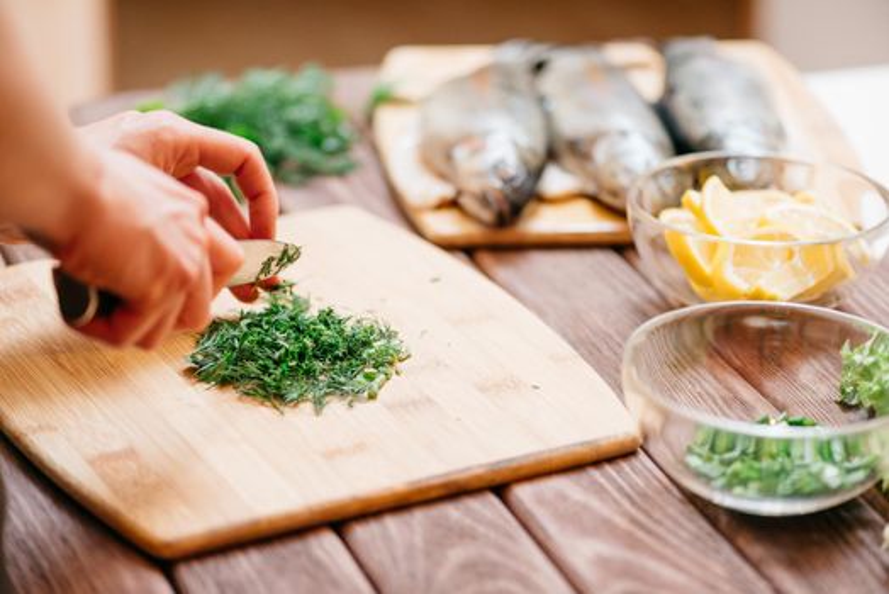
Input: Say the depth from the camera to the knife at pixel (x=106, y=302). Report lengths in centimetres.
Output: The depth is 102.4 cm.
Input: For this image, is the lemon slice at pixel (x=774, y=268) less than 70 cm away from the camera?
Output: no
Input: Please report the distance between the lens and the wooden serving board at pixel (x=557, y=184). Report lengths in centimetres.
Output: The wooden serving board at pixel (x=557, y=184) sits about 138.8 cm away.
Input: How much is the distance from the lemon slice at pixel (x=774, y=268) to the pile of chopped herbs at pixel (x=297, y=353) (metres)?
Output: Around 0.292 m, point to point.
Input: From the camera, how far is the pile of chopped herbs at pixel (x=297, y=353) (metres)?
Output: Close to 1.112 m.
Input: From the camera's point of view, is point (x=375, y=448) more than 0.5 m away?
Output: yes
